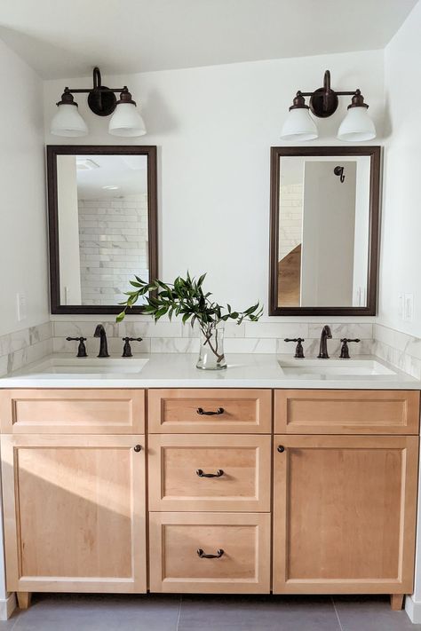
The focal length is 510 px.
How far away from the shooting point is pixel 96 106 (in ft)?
7.84

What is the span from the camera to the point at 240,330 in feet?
8.23

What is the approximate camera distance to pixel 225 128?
95.8 inches

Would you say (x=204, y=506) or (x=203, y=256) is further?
(x=203, y=256)

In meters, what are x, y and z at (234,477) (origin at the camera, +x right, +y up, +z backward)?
(0.09, -0.63, -1.97)

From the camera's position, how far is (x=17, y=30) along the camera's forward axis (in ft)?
6.44

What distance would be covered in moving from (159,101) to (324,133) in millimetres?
805

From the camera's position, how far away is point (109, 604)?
2068mm

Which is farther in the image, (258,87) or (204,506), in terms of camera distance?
(258,87)

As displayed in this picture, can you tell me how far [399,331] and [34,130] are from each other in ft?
6.12

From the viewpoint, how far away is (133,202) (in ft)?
8.06

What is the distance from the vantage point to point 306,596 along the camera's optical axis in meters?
2.11

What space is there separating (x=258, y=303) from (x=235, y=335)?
20 cm

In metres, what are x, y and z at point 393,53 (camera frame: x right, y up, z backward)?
(0.81, 1.16, -2.24)

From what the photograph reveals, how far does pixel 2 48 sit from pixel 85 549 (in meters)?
2.02

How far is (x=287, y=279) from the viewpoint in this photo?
8.06 feet

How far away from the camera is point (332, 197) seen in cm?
241

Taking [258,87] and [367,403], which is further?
[258,87]

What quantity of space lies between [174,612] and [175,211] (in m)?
1.75

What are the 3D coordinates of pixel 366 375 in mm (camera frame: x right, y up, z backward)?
(634, -246, -2061)

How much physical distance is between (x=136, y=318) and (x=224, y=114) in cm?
108
